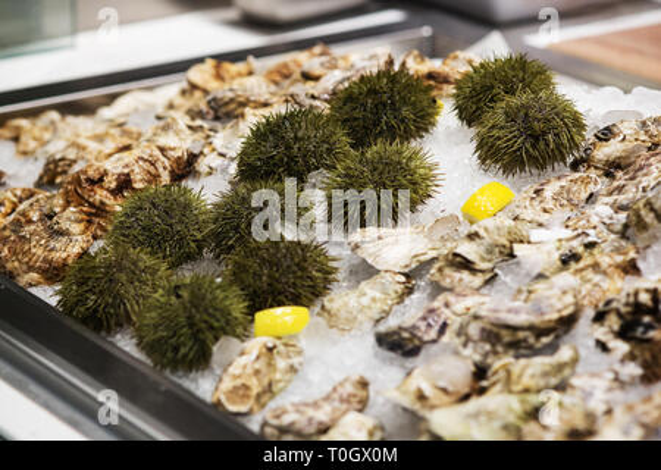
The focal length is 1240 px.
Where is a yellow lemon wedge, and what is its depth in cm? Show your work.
Position in the image: (486, 201)
Edges: (464, 215), (508, 188)
Size in the image = √((508 − 464)² + (215 − 188)²) = 52 px
Actual size ≈ 4.2 cm
Distance from the camera = focal length × actual size / size in the image = 1240 × 4.2 / 52 = 100.2 cm
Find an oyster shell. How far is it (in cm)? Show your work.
Position in the image: (485, 417)
Edges: (429, 426), (542, 404)
Size in the image = √((542 − 429)² + (426 − 404)²) = 115 px
Actual size ≈ 7.5 cm
Distance from the camera = focal length × actual size / size in the image = 1240 × 7.5 / 115 = 80.9 cm
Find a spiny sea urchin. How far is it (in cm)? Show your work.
Position in the image: (291, 146)
Edges: (237, 160), (344, 132)
Size in the image = √((344 − 237)² + (160 − 132)²) = 111 px
Actual size ≈ 9.4 cm
Distance from the camera = focal length × actual size / size in the image = 1240 × 9.4 / 111 = 105.0 cm
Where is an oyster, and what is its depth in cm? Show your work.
Position in the image: (513, 325)
Edges: (448, 340), (578, 306)
Size in the image = √((578 − 448)² + (340 − 306)²) = 134 px
Actual size ≈ 9.2 cm
Distance from the camera = focal length × actual size / size in the image = 1240 × 9.2 / 134 = 85.1 cm
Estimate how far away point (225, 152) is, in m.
1.18
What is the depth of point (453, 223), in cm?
100.5
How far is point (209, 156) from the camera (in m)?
1.19
